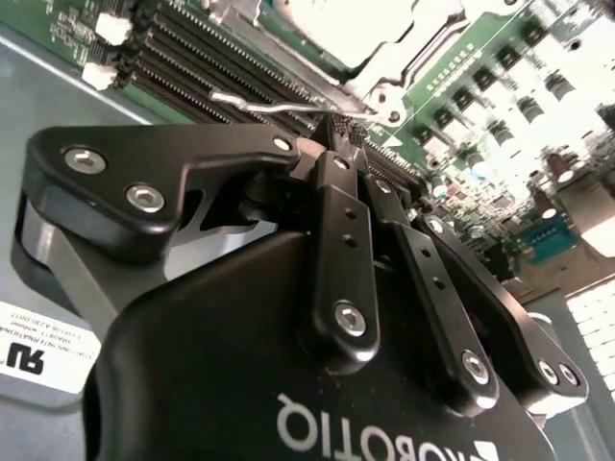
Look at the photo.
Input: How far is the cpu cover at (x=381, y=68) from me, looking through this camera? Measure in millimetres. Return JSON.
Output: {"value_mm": 141}
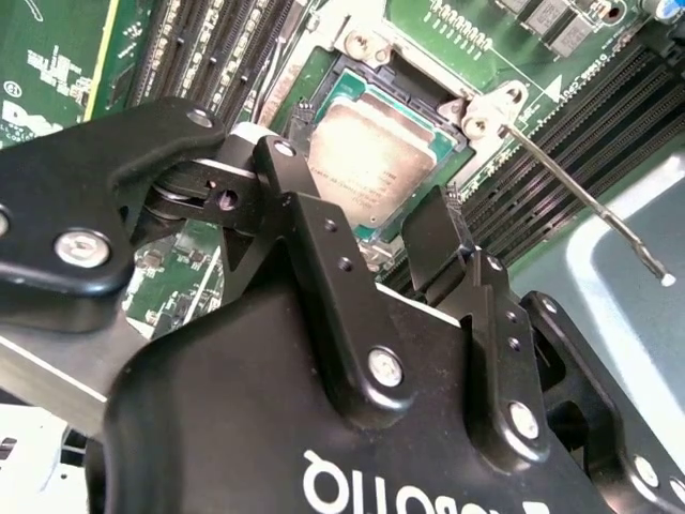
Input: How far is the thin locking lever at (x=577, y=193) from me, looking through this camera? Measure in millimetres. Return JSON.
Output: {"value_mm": 105}
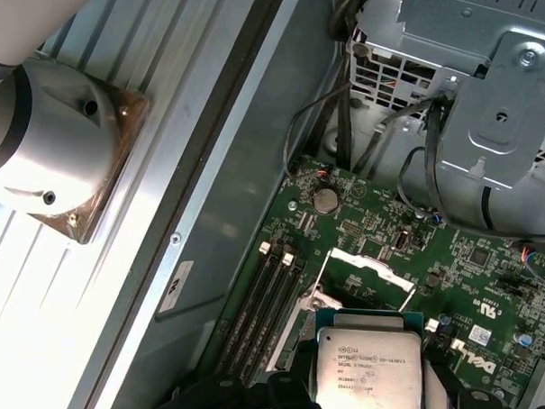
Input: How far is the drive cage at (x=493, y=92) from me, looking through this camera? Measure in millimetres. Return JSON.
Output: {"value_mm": 195}
